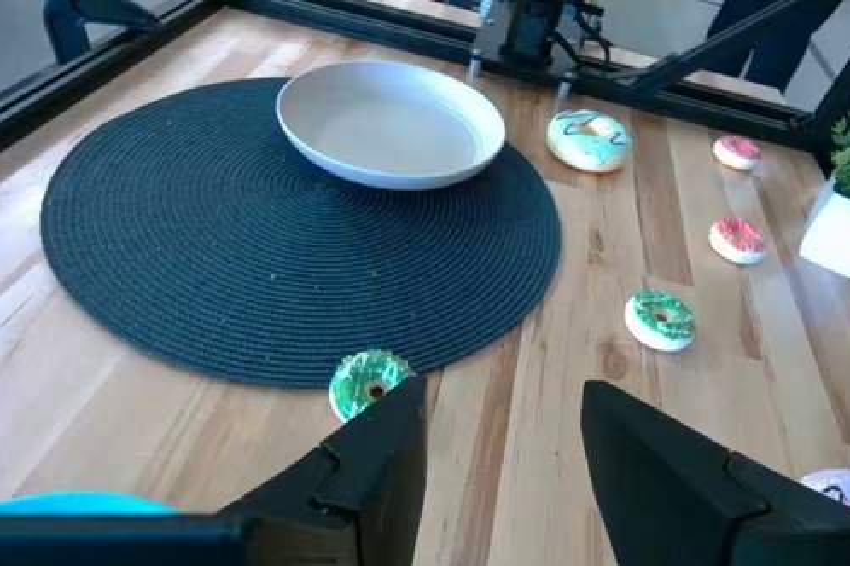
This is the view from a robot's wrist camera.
The range from the camera to the pink-iced donut seen at (738, 241) is 47.9 centimeters.
With respect to the fingers, the pink-iced donut seen at (738, 241) is located on the right.
